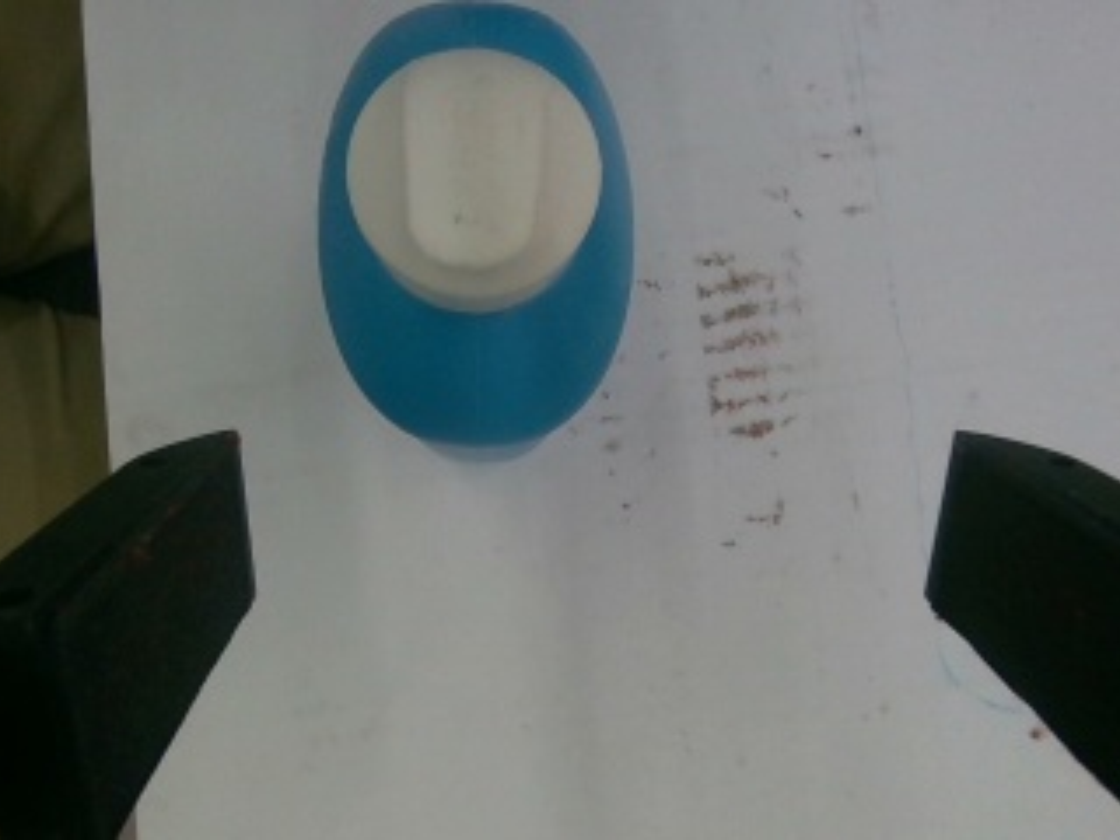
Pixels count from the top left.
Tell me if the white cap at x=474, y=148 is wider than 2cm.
yes
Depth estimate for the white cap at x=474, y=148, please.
Roughly 9.0cm.
